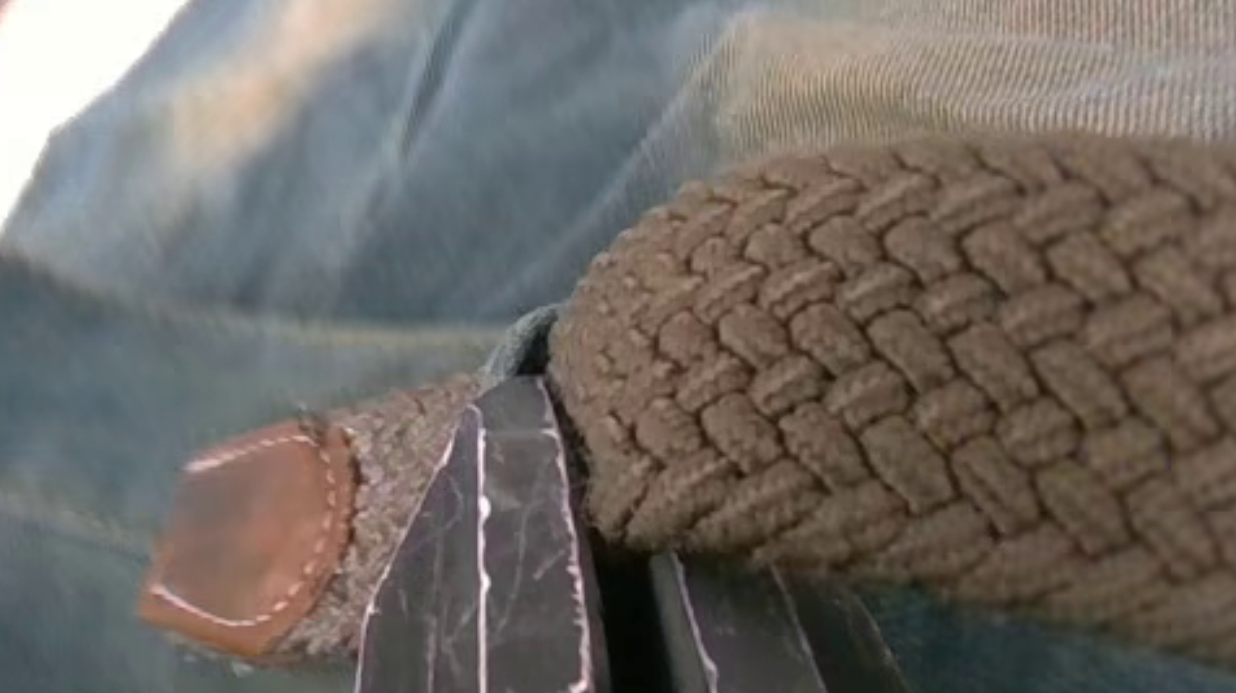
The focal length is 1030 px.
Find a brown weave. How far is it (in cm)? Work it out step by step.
Position in the image: (993, 375)
Endpoints: (941, 593), (960, 144)
Size in the image = sqrt((960 - 941)^2 + (593 - 144)^2) = 449 px
True size: about 2.8 cm
Depth = focal length * true size / size in the image = 1030 * 2.8 / 449 = 6.4 cm
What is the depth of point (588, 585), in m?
0.062
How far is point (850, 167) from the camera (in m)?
0.068
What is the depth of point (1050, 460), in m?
0.057
